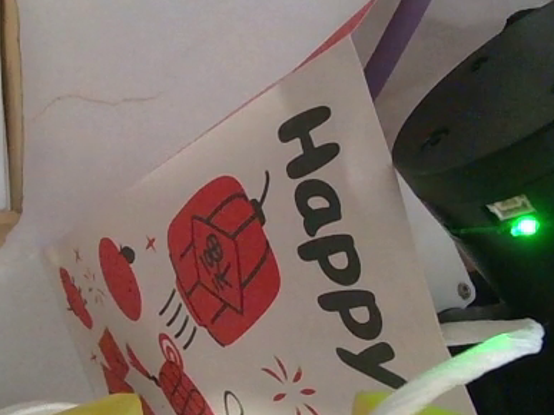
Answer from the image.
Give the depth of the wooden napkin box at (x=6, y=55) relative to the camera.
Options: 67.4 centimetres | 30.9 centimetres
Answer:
30.9 centimetres
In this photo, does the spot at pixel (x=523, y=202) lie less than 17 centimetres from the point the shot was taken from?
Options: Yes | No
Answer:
Yes
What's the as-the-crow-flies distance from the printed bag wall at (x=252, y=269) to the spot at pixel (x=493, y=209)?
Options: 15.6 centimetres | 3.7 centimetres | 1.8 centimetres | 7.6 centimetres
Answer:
7.6 centimetres
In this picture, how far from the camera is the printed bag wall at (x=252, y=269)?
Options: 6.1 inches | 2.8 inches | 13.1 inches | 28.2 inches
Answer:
6.1 inches
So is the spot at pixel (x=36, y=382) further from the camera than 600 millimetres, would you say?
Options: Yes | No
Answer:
No
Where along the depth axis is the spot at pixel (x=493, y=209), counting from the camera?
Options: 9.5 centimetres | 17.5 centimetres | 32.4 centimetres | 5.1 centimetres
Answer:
9.5 centimetres
